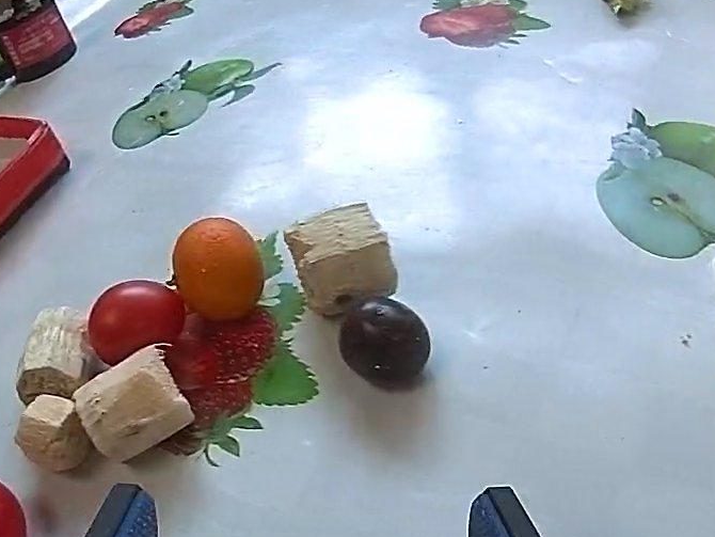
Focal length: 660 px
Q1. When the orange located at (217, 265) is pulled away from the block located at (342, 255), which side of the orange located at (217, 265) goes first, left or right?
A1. left

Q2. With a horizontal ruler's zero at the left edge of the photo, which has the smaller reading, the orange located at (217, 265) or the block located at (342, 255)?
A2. the orange

